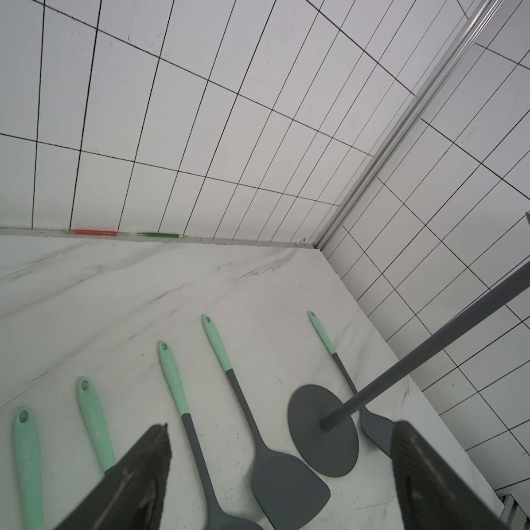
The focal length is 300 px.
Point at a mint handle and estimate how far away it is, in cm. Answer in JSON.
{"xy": [164, 351], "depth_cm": 44.4}
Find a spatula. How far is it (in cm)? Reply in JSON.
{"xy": [291, 493], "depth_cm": 40.2}
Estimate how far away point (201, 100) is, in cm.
49.6
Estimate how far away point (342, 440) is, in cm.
51.0
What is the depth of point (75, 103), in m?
0.411
